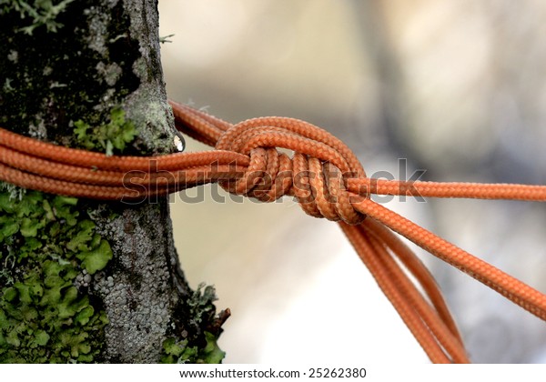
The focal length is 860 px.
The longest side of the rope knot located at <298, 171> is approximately 1.8 in.
